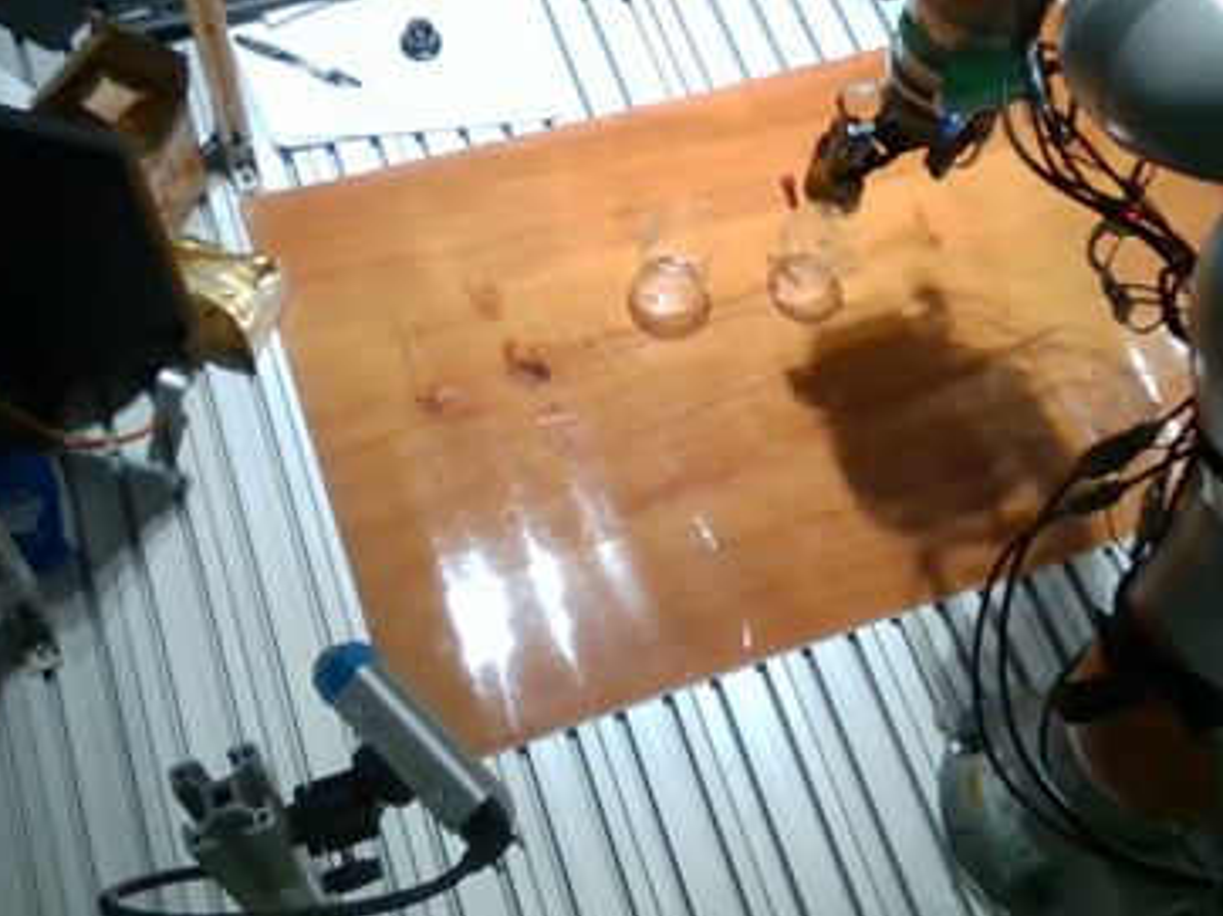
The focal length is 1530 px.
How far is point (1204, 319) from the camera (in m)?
0.75
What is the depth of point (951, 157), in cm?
131.8
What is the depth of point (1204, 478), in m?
0.88
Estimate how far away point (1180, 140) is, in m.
0.84
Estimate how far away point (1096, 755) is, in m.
0.96
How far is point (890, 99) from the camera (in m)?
1.22
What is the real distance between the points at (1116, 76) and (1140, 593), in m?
0.32
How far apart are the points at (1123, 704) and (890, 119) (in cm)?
50.4
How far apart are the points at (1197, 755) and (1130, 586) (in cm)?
10.7
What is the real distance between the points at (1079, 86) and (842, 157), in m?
0.36
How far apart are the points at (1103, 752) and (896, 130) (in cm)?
52.1
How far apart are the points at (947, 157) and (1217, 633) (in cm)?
55.2
